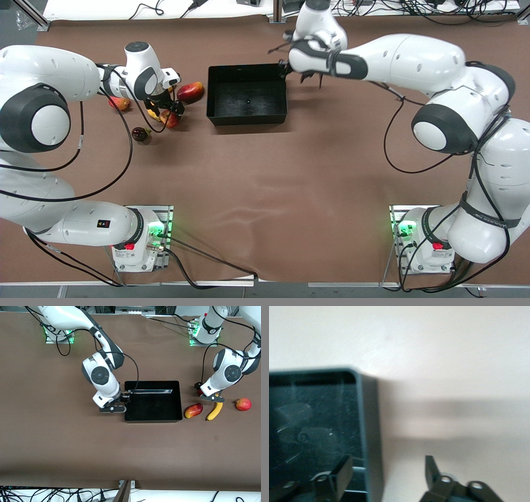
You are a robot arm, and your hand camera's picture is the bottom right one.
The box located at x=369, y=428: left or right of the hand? Left.
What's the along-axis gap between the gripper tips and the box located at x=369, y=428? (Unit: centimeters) 3.2 centimeters.
